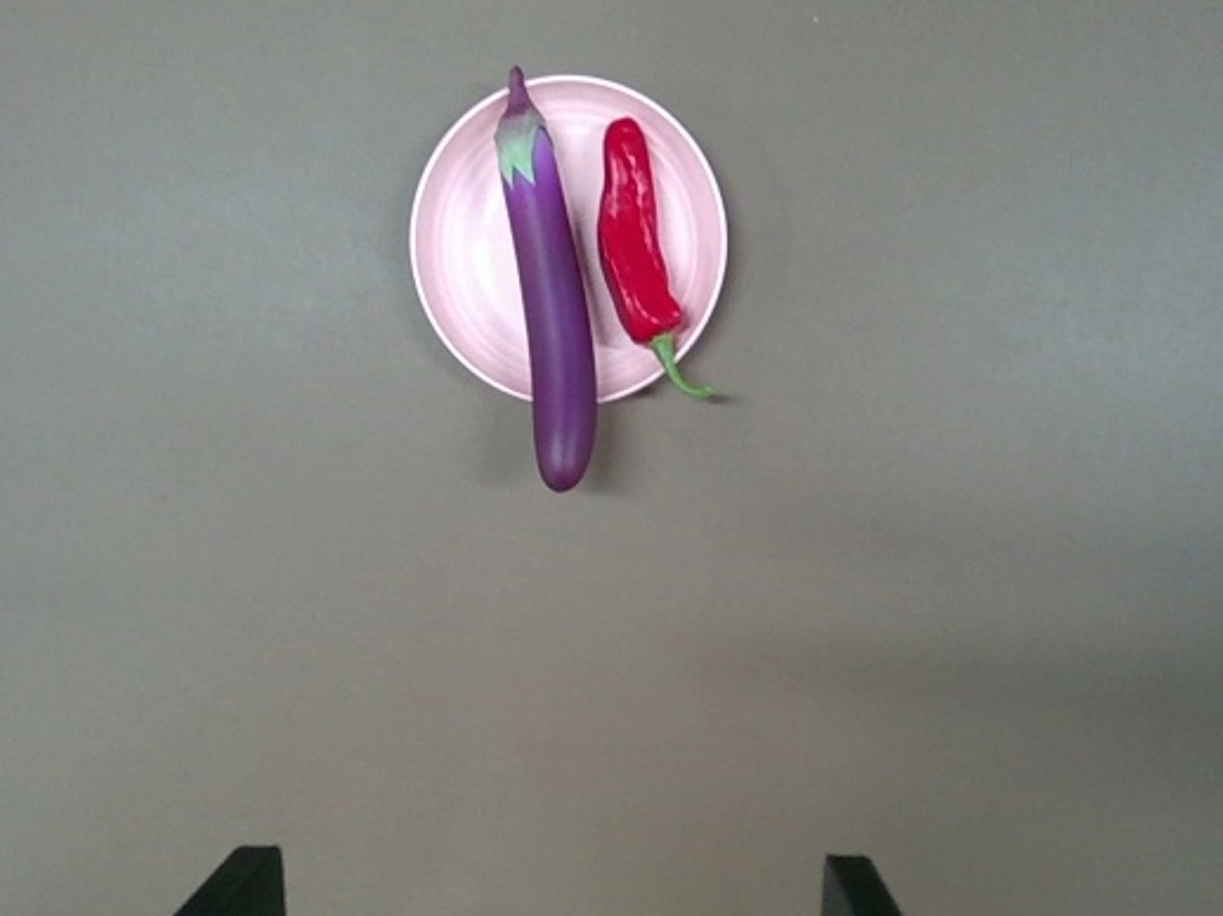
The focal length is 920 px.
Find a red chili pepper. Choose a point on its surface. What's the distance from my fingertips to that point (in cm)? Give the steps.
Where the fingertips would meet: at (554, 908), depth ≈ 16.4 cm
Red chili pepper: at (633, 263), depth ≈ 55.9 cm
Forward = object depth - fingertip depth = 55.9 - 16.4 = 39.5 cm
Right of the fingertips ≈ 2.4 cm
Down from the fingertips ≈ -24.5 cm
Distance = √(forward² + right² + down²) = √(39.5² + 2.4² + (-24.5)²) = 46.5 cm
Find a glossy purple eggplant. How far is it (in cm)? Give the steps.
Pixel: (560, 338)
Edges: (521, 281), (582, 273)
Apparent span = √((582 - 521)² + (281 - 273)²) = 62 px
Physical span ≈ 3.7 cm
Depth = focal length × physical span / apparent span = 920 × 3.7 / 62 = 54.9 cm
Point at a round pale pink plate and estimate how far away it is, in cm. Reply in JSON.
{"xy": [459, 227], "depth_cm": 58.9}
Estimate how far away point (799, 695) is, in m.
0.651
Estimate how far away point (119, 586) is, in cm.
64.9
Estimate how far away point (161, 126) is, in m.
0.586
